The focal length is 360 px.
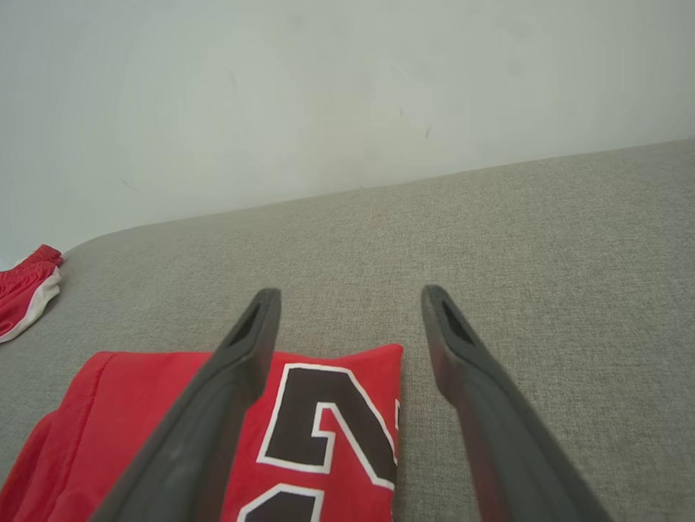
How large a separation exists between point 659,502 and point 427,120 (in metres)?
0.452

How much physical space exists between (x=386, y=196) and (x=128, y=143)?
0.499 m

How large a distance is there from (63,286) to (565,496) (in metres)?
0.514

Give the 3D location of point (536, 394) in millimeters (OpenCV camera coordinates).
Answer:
(88, 62, 161)

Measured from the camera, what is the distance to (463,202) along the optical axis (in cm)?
30.7

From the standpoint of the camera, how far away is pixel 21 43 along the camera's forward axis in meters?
0.545

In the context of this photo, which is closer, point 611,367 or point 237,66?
point 611,367

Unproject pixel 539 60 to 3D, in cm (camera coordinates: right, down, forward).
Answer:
(22.7, -23.7, 40.0)

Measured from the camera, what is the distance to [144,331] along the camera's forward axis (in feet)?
0.940

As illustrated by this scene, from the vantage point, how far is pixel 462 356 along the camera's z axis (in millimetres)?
79

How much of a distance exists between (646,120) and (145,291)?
0.597m

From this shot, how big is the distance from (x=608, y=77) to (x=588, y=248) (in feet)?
1.021

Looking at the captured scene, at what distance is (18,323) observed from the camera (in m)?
0.354

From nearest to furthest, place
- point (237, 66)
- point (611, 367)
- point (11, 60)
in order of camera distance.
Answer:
1. point (611, 367)
2. point (237, 66)
3. point (11, 60)

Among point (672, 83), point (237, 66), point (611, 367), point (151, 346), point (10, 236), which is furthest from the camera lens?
point (10, 236)

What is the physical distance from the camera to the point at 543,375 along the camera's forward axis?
167 millimetres

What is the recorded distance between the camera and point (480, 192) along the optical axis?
1.035 ft

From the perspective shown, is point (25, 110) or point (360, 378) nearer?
point (360, 378)

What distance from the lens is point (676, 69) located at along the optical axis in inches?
14.53

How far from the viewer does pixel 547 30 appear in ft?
1.248

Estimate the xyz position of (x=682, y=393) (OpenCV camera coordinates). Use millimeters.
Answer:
(145, 57, 143)

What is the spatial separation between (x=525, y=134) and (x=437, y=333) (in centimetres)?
46.4

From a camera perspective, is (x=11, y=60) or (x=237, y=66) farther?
(x=11, y=60)
